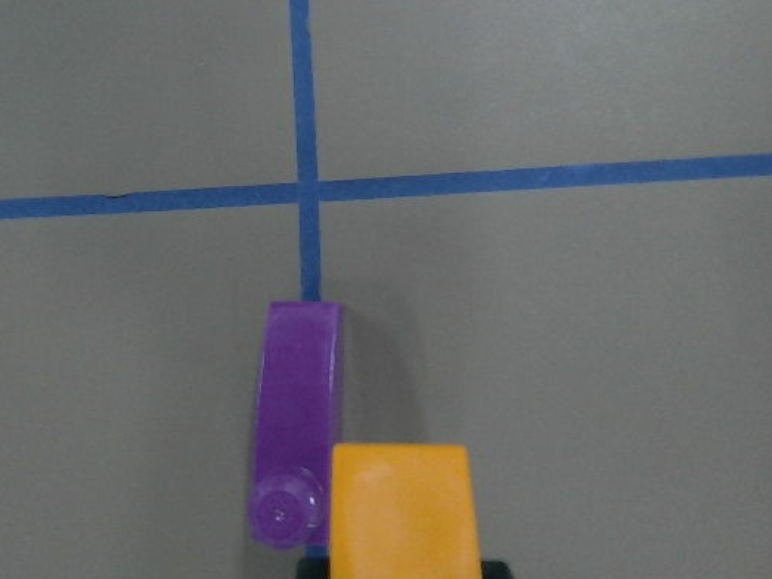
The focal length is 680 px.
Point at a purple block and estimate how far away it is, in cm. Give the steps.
Location: (301, 374)
Edges: (288, 547), (308, 303)
Span in pixels = √((308 − 288)² + (547 − 303)²) = 245 px
Actual span ≈ 8.7 cm
Depth = focal length × actual span ÷ span in pixels = 680 × 8.7 ÷ 245 = 24.1 cm
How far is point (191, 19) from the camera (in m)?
0.32
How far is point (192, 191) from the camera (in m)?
0.31
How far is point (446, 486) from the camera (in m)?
0.15
